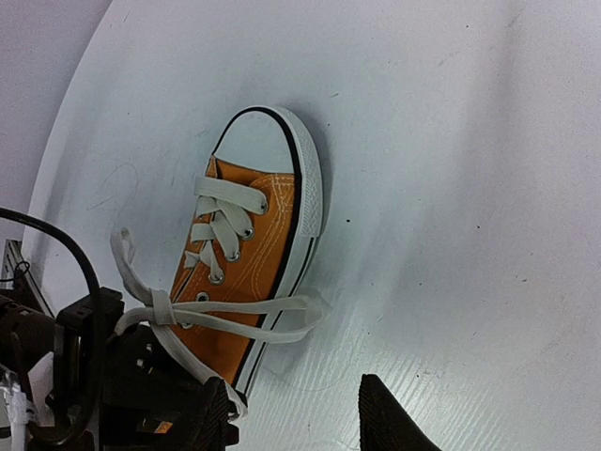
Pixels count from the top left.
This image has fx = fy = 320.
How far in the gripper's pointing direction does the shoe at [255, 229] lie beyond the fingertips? Estimated 10.9 cm.
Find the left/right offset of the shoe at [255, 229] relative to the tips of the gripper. From here, 2.4 cm to the left.
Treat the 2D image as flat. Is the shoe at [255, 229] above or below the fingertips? In the 2D image, the shoe at [255, 229] is above the fingertips.
